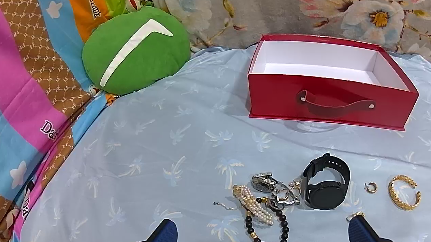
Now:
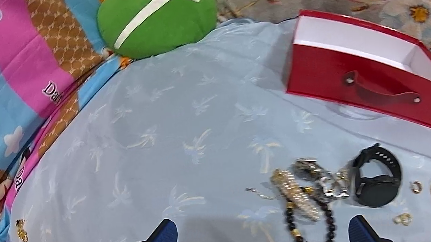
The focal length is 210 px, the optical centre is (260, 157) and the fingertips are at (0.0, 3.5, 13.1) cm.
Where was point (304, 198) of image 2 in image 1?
[258, 206]
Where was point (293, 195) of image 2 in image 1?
[249, 205]
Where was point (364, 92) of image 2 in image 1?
[316, 108]
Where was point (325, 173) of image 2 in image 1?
[279, 184]
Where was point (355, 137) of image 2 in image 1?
[310, 149]
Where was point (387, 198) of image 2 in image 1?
[336, 201]
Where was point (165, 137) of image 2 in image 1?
[149, 166]
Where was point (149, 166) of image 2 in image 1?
[137, 191]
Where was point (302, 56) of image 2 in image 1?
[256, 83]
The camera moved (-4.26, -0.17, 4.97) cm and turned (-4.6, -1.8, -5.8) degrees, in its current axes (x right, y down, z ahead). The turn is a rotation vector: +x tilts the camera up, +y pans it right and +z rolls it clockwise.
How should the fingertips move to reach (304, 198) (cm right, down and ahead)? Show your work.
Match in image 1: (258, 206)
Lens distortion: small
With the camera's turn undone = (258, 206) rotated by (4.6, 1.8, 5.8) degrees = (261, 188)
Shift in x = 261 − 304 = -43 px
Pixels from centre = 261 − 260 = 1 px
Depth = (focal length × move right − pixels from centre × move ahead) / shift = (210 × (-4.26) − 1 × 4.97) / (-43) = (-894.6 − 4.97) / (-43) = -899.57 / (-43) = 20.9 cm
Right of the camera = (x − centre x) × depth / focal length = (304 − 260) × 20.9 / 210 = 4.4 cm
Down from the camera = (y − centre y) × depth / focal length = (198 − 157) × 20.9 / 210 = 4.1 cm
From the fingertips = (right, down, depth) − fingertips = (4.4, 4.1, 20.9) − (0.0, 3.5, 13.1) = (4.4, 0.6, 7.8) cm
Between the fingers? no
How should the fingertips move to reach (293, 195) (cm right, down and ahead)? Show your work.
Match in image 1: (249, 205)
Lens distortion: small
With the camera's turn undone = (249, 205) rotated by (4.6, 1.8, 5.8) degrees = (252, 187)
Shift in x = 252 − 293 = -41 px
Pixels from centre = 252 − 260 = -8 px
Depth = (focal length × move right − pixels from centre × move ahead) / shift = (210 × (-4.26) − (-8) × 4.97) / (-41) = (-894.6 − (-39.76)) / (-41) = -854.84 / (-41) = 20.8 cm
Right of the camera = (x − centre x) × depth / focal length = (293 − 260) × 20.8 / 210 = 3.3 cm
Down from the camera = (y − centre y) × depth / focal length = (195 − 157) × 20.8 / 210 = 3.8 cm
From the fingertips = (right, down, depth) − fingertips = (3.3, 3.8, 20.8) − (0.0, 3.5, 13.1) = (3.3, 0.3, 7.7) cm
Between the fingers? no
